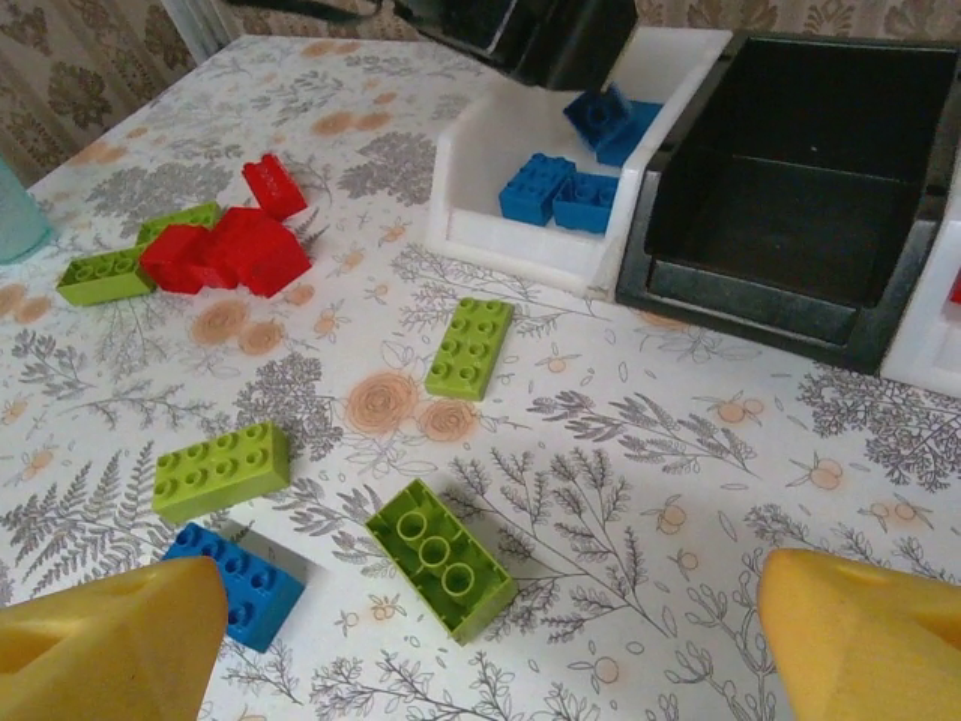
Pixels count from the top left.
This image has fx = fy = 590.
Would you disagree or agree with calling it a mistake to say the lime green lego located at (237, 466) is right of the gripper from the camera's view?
agree
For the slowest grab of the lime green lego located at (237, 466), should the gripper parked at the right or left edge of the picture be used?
right
